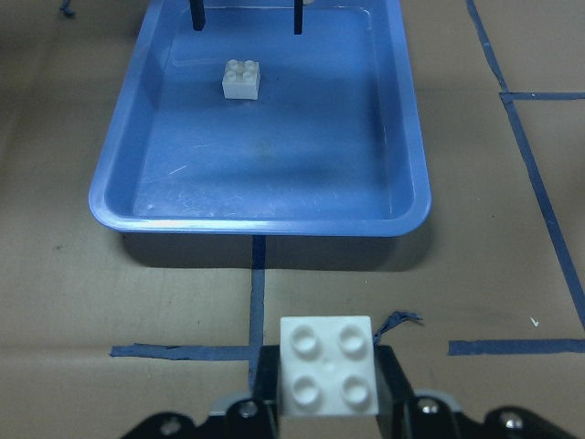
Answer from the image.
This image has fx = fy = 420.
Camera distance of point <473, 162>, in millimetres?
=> about 377 millimetres
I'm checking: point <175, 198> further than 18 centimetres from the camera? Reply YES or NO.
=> YES
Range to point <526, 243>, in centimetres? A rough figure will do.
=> about 34 centimetres
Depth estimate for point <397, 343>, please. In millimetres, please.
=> about 299 millimetres
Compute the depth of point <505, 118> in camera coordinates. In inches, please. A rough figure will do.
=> about 16 inches
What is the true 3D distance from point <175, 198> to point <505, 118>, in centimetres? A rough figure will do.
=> about 32 centimetres
